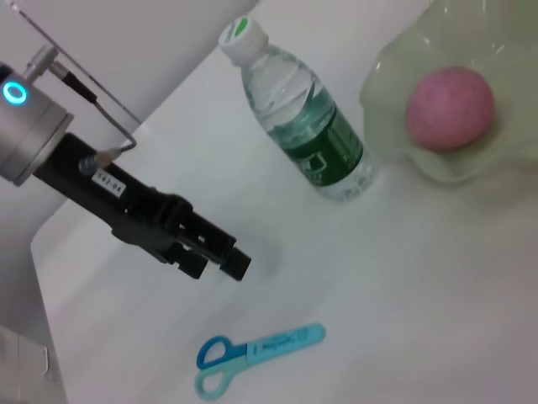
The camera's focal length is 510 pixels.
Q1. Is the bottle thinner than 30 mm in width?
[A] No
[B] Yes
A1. [A] No

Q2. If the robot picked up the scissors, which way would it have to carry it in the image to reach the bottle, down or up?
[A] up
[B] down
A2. [A] up

